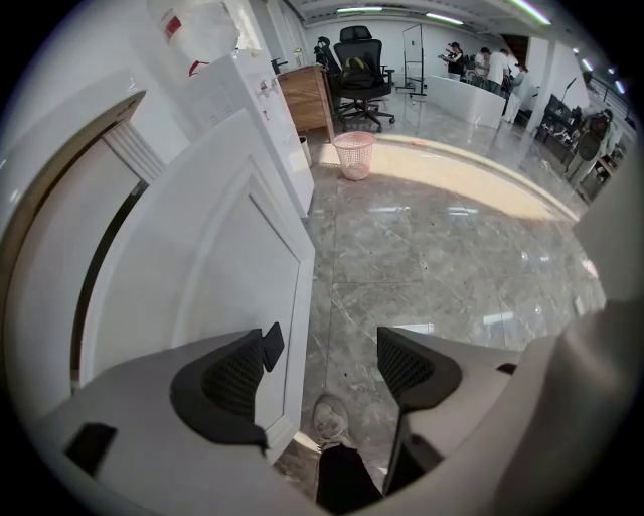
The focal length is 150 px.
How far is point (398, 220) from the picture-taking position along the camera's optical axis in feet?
2.487

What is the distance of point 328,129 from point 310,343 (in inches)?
67.10

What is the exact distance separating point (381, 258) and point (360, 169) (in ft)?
2.046

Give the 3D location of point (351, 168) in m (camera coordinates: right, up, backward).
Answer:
(0.193, 0.590, -0.906)

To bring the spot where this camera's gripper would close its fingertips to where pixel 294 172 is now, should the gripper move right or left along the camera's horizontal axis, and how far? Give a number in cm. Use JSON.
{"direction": "left", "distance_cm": 14.9}

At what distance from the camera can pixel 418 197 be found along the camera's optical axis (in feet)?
2.633

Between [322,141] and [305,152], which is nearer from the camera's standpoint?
[305,152]

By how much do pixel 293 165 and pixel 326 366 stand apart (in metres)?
0.923

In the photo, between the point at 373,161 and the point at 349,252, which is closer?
the point at 349,252

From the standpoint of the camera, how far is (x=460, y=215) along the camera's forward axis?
0.688 m

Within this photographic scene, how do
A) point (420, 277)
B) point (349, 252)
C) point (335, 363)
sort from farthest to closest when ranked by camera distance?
point (349, 252)
point (420, 277)
point (335, 363)

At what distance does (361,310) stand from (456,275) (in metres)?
0.473

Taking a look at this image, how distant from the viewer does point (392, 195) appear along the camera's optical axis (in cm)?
84.9

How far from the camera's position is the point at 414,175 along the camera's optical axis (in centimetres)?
89.5

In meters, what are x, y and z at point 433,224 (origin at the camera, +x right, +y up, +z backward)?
(0.594, 0.184, -0.701)

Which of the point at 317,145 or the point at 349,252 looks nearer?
the point at 349,252

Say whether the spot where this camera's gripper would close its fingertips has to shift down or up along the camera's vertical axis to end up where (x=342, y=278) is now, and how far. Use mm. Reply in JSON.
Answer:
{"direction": "down", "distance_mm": 38}

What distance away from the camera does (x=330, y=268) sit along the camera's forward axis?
0.720 m

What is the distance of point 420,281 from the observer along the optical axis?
1.950 feet

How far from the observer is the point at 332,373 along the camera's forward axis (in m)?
0.512

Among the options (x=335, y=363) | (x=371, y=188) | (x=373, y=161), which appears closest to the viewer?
(x=335, y=363)

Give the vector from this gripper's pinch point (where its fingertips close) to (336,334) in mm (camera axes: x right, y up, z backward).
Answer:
(50, -254, -470)

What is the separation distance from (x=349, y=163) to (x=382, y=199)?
31.2cm

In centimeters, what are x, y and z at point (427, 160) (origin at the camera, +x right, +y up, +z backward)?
(83.9, 78.4, -95.3)

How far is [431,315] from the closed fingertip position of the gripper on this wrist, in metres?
0.627

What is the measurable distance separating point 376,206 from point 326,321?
2.246 feet

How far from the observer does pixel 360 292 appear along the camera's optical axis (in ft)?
2.081
